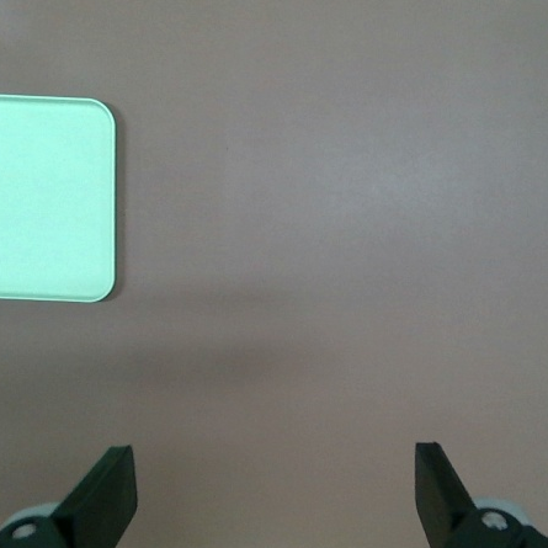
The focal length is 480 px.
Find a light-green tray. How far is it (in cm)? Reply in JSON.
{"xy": [12, 171], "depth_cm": 62.7}
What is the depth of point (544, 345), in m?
0.653
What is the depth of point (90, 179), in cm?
62.8
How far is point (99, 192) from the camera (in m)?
0.630
